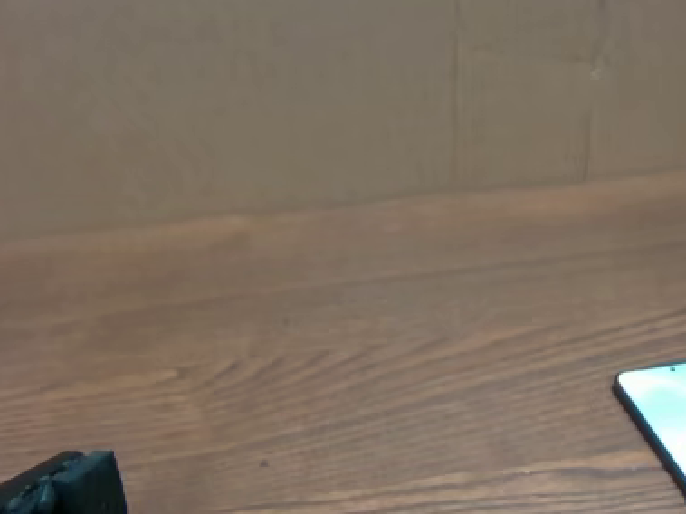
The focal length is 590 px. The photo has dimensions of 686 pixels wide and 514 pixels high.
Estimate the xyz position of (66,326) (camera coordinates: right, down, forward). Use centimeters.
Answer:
(-21.5, 5.5, 47.3)

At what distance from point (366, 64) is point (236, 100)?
132mm

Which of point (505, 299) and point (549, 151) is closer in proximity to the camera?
point (505, 299)

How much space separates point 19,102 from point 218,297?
287mm

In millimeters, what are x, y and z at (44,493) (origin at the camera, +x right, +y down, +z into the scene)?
(-42, 34, 85)

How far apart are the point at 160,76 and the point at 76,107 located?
0.09 m

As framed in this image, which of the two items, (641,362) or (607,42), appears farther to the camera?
(607,42)

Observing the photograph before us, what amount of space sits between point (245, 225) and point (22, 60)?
24.9cm

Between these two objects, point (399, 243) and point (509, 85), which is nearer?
point (399, 243)

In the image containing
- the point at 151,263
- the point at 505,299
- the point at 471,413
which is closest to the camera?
the point at 471,413

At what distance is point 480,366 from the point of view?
0.38 meters

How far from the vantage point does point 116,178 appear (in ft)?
2.02

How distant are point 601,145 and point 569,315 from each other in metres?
0.29

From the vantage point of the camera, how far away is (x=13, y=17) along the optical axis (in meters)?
0.55

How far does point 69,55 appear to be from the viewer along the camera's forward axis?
22.28 inches

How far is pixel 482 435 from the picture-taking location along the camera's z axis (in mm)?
322

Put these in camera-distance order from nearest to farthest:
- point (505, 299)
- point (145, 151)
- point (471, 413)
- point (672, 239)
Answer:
point (471, 413)
point (505, 299)
point (672, 239)
point (145, 151)

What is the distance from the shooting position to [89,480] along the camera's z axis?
0.10 m

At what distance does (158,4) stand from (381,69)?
0.690ft

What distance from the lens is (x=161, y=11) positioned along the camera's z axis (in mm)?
553

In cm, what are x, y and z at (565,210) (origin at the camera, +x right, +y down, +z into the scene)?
(22.0, -4.6, 56.7)

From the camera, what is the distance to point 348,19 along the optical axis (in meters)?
0.56

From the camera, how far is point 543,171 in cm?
62.7
